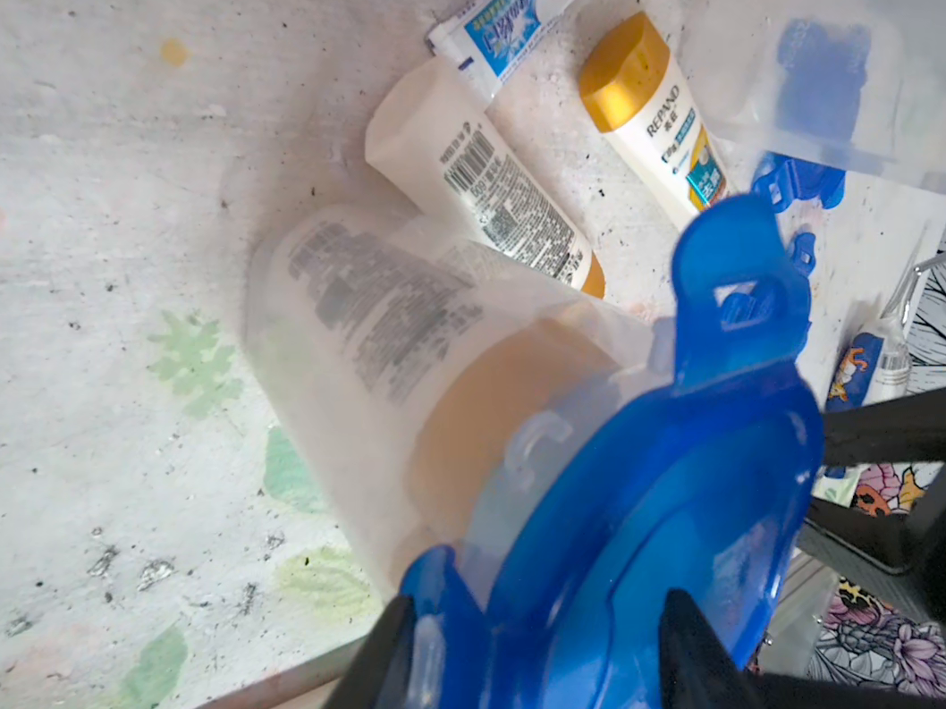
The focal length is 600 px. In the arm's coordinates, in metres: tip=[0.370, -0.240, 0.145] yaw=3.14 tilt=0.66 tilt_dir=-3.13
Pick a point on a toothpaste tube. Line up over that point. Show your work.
Toothpaste tube: at (488, 36)
Spot straight below the gripper: (545, 630)
Error right in the image ~ 0.075 m (measured parallel to the ground, though from here the point appears left of the landing spot)
Error up in the image ~ 0.070 m
Image right, in the arm's axes = (cos(yaw), sin(yaw)) = (cos(3.14), sin(3.14)) = (-1.000, 0.002)
Image up, in the arm's axes = (-sin(yaw), cos(yaw)) = (-0.002, -1.000)
Move = error right * image right + error up * image up = 0.075 * (-1.000, 0.002) + 0.070 * (-0.002, -1.000) = (-0.075, -0.070) m
Goal = tip + move = (0.370, -0.240) + (-0.075, -0.070) = (0.295, -0.310) m
Length of the move = sqrt((-0.075)**2 + (-0.070)**2) = 0.103 m
Lined up before moving (within 0.02 m)? 0.103 >= 0.02, so no
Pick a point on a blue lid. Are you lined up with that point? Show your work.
Blue lid: at (673, 502)
Spot straight below the gripper: (545, 630)
Error right in the image ~ 0.017 m
Error up in the image ~ 0.022 m
Image right, in the arm's axes = (cos(yaw), sin(yaw)) = (cos(3.14), sin(3.14)) = (-1.000, 0.002)
Image up, in the arm's axes = (-sin(yaw), cos(yaw)) = (-0.002, -1.000)
Move = error right * image right + error up * image up = 0.017 * (-1.000, 0.002) + 0.022 * (-0.002, -1.000) = (-0.017, -0.022) m
Goal = tip + move = (0.370, -0.240) + (-0.017, -0.022) = (0.353, -0.262) m
Length of the move = sqrt((-0.017)**2 + (-0.022)**2) = 0.028 m
Lined up (within 0.02 m)? 0.028 >= 0.02, so no
